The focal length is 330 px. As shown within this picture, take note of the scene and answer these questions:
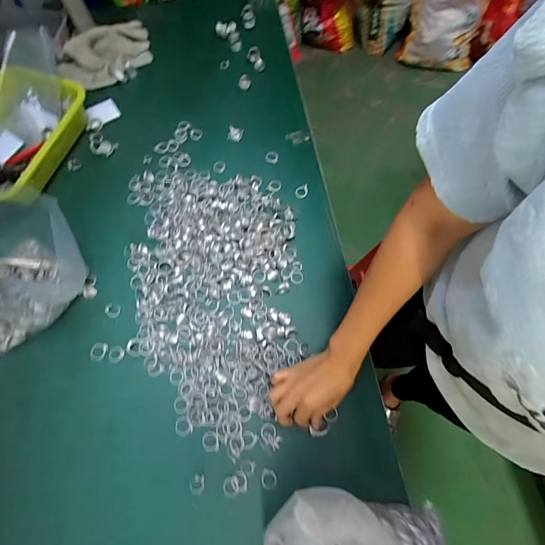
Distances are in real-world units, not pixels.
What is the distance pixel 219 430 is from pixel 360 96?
1718 millimetres

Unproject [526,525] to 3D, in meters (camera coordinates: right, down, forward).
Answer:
(0.787, 0.784, 1.039)

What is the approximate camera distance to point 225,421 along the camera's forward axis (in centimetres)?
48.6

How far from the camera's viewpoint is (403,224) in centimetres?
36.1

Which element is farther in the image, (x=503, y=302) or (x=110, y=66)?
(x=110, y=66)

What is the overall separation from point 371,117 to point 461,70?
0.638 m

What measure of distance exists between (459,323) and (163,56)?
0.818 meters

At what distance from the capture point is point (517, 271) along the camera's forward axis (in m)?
0.188

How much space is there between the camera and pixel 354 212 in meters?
1.378

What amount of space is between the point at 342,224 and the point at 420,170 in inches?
16.73

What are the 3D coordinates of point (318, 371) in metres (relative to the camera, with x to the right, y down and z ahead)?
(0.060, 0.130, 0.441)

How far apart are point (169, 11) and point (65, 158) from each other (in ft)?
1.473

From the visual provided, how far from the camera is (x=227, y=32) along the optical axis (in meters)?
0.772

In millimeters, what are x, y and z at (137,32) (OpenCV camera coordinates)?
(-320, -567, 792)

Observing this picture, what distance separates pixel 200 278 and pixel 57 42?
0.713 metres

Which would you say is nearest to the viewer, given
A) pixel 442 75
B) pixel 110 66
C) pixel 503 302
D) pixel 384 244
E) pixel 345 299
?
pixel 503 302

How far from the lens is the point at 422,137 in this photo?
0.298 meters

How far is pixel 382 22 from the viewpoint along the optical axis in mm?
1749

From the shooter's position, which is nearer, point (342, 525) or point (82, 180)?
point (342, 525)

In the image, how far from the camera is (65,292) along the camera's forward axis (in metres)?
0.534

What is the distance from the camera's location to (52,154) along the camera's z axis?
0.635 metres

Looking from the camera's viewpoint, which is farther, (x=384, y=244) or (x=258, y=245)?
(x=258, y=245)

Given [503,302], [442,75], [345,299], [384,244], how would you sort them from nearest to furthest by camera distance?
[503,302] → [384,244] → [345,299] → [442,75]
